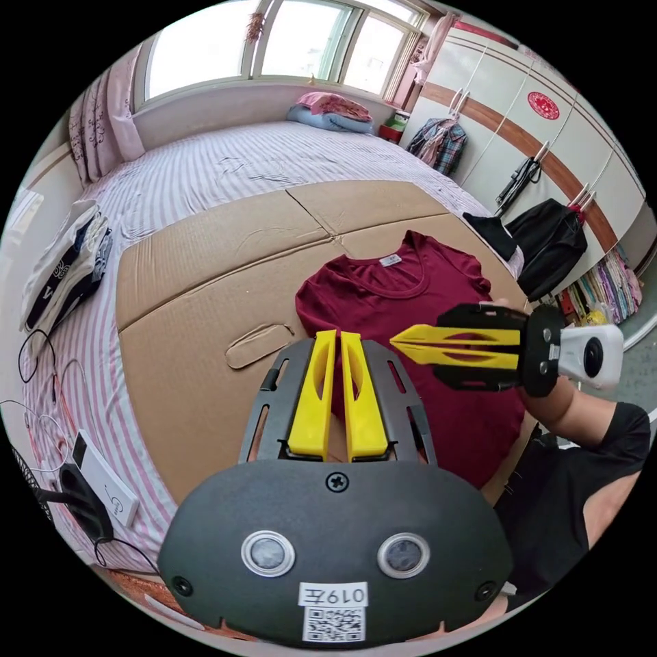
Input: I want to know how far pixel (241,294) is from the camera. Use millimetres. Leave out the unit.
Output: 392
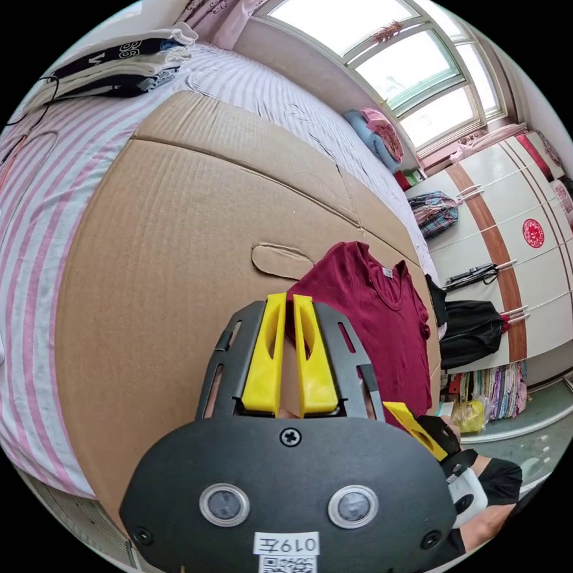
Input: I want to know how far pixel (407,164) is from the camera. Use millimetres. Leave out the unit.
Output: 2465
